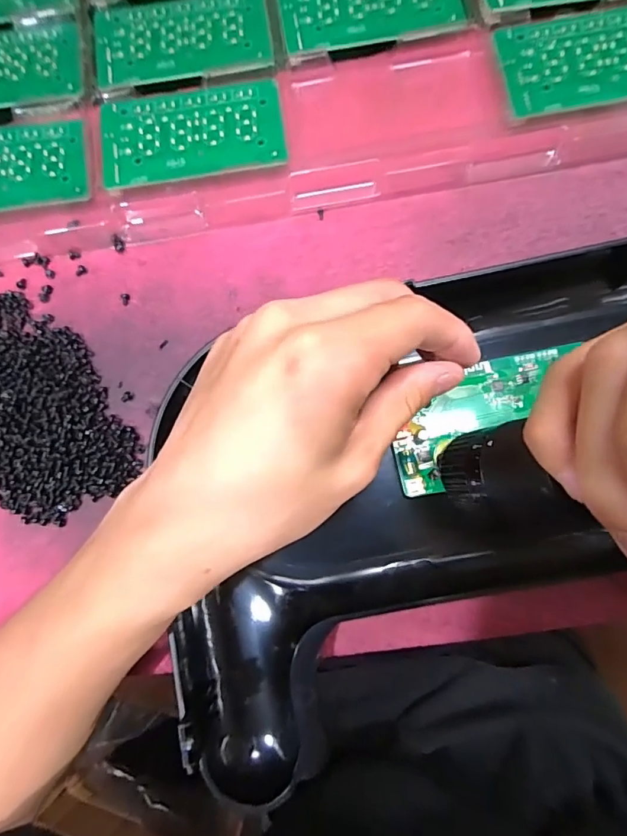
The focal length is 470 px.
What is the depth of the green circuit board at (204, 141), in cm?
27.3
